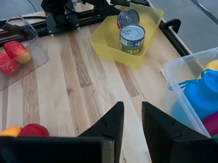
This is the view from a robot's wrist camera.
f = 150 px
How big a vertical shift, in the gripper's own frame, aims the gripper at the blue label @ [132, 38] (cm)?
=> 2 up
